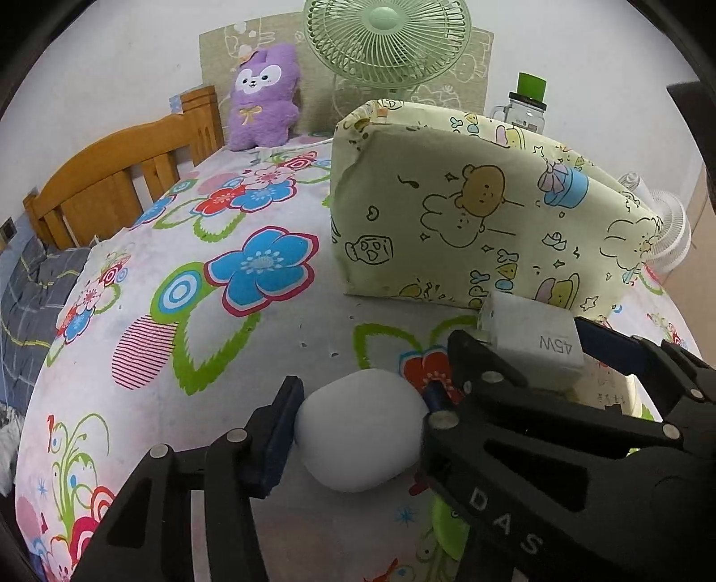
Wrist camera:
Is the separation between the smooth white oval case seen at <360, 440> and the camera under 100mm? Return a boolean.
true
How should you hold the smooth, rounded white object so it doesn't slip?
Grip evenly around its middle, gently but firmly
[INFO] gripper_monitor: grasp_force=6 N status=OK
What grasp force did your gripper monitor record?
The gripper monitor recorded a grasp force of 6 N.
Camera distance of point <381, 521>? Tell me briefly.
It's roughly 86mm from the lens.
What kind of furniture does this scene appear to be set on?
A bed
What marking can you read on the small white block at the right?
45W
Let me check the distance from the yellow cartoon-print fabric bin seen at <470, 215> to the smooth white oval case seen at <360, 440>. Tell me briefly.
Somewhere around 100mm.
